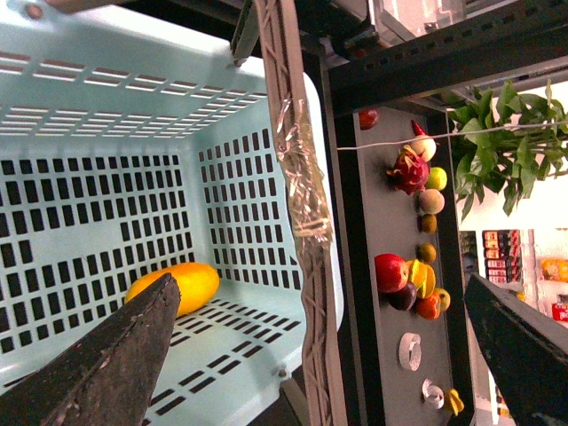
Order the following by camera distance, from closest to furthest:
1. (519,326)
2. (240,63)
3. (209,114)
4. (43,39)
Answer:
(519,326) < (43,39) < (240,63) < (209,114)

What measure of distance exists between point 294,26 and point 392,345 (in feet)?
3.298

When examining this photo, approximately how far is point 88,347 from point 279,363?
0.889ft

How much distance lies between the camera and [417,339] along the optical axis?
1.073 metres

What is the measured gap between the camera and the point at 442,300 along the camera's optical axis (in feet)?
3.806

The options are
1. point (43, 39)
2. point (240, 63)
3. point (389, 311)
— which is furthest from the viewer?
point (389, 311)

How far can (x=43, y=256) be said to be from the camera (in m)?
0.344

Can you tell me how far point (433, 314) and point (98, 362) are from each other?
1.187 meters

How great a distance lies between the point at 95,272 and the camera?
380 mm

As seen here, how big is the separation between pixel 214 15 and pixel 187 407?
1.384 ft

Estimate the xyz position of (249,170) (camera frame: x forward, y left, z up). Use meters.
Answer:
(0.424, 0.041, 0.056)

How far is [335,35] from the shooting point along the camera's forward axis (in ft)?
2.085

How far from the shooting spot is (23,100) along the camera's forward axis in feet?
0.816

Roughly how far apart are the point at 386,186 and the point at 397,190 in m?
0.051

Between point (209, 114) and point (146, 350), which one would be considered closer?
point (146, 350)

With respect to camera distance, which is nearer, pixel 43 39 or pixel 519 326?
pixel 519 326

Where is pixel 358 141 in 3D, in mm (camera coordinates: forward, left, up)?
(755, -158, 162)

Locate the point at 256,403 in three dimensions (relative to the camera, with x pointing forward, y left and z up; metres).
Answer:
(0.277, 0.022, -0.146)

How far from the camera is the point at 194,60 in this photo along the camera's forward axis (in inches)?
10.18

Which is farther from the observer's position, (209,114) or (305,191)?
(209,114)

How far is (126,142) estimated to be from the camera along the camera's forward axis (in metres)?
0.411

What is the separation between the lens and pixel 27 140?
1.091ft

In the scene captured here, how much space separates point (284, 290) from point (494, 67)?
455 millimetres
